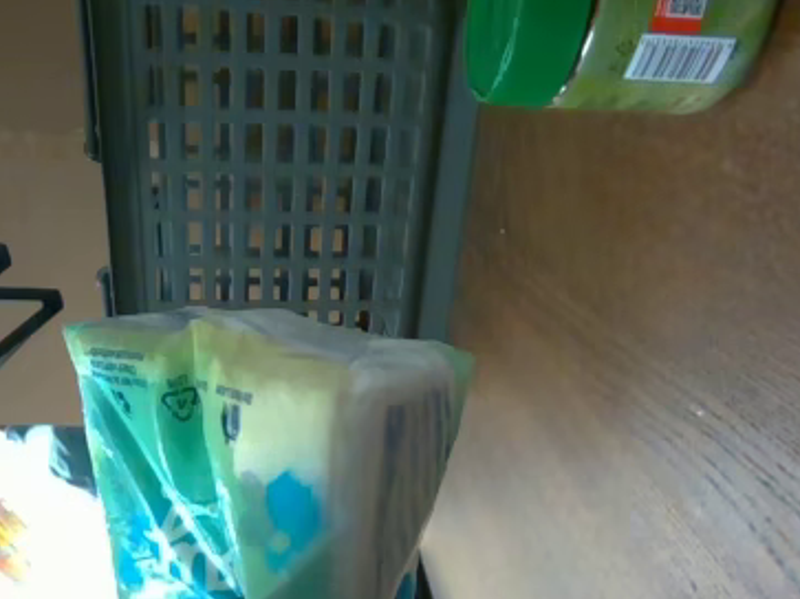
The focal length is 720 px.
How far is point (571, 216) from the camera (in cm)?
37.8
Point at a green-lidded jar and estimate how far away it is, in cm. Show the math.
Position in the image: (649, 47)
Edges: (466, 48), (761, 48)
Span in pixels = 761 - 466 = 295 px
Real span ≈ 9.7 cm
Distance = focal length * real span / span in pixels = 720 * 9.7 / 295 = 23.7 cm
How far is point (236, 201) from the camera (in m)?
0.53
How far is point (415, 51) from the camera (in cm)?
50.9
